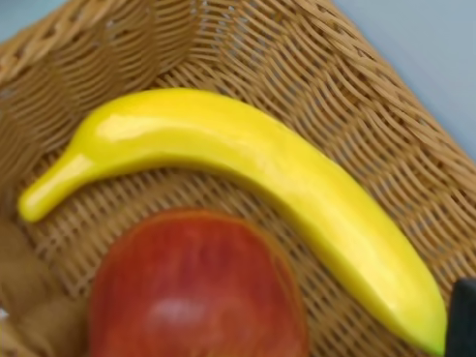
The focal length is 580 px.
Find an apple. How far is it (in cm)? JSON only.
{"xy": [195, 303], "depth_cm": 17.4}
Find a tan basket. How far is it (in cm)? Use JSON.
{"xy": [215, 11], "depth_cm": 26.9}
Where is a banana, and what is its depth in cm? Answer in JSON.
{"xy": [176, 127], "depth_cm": 23.9}
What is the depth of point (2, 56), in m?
0.211
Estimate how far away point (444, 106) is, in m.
0.253
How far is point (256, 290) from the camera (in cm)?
18.1
